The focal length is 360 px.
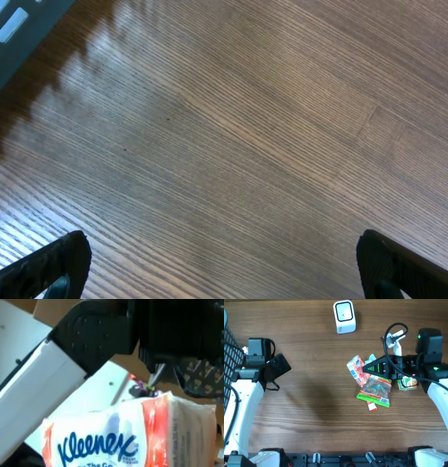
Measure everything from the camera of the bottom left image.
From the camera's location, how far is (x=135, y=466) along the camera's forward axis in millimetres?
99

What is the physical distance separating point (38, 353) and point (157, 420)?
0.932 feet

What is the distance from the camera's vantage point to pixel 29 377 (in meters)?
0.377

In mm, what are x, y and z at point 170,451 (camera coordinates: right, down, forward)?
(16, 18, 92)

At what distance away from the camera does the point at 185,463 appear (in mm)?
95

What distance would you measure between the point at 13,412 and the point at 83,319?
0.439ft

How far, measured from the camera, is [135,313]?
344 mm

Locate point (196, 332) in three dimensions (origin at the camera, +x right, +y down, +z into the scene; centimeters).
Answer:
(8.0, -4.8, 33.6)

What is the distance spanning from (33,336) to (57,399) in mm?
3256

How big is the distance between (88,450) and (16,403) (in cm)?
29.7

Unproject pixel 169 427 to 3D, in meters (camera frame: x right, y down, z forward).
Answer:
(0.016, 0.012, 0.093)

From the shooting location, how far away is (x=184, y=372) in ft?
1.869

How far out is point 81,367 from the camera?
35.9cm

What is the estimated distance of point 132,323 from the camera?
1.112 ft

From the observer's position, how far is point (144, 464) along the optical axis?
97mm

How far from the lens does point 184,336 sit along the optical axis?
33.6 cm
